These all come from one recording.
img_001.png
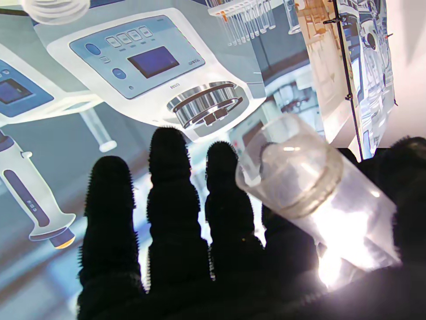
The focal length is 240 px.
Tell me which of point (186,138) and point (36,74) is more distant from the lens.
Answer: point (186,138)
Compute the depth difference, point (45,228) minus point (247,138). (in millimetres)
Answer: roughly -442 mm
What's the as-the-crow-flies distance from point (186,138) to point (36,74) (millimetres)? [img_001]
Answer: roughly 362 mm
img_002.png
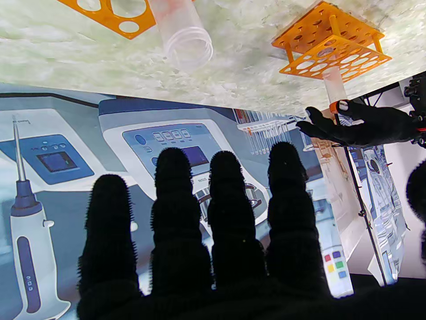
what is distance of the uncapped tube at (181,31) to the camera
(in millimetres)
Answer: roughly 149 mm
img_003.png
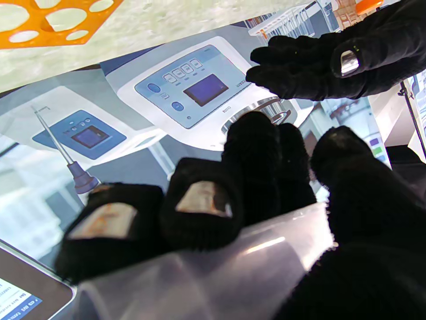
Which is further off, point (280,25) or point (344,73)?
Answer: point (280,25)
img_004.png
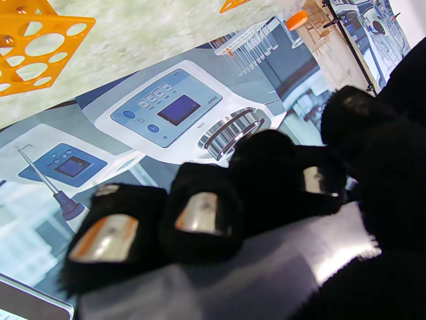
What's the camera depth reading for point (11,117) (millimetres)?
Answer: roughly 401 mm
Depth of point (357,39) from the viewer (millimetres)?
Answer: roughly 1378 mm
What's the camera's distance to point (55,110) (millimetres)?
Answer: roughly 594 mm
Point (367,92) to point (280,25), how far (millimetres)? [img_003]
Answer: roughly 942 mm
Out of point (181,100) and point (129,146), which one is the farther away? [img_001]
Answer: point (181,100)
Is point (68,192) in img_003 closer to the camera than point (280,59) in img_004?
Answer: yes
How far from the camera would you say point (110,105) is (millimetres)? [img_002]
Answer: roughly 621 mm
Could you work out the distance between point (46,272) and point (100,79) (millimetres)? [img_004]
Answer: roughly 386 mm
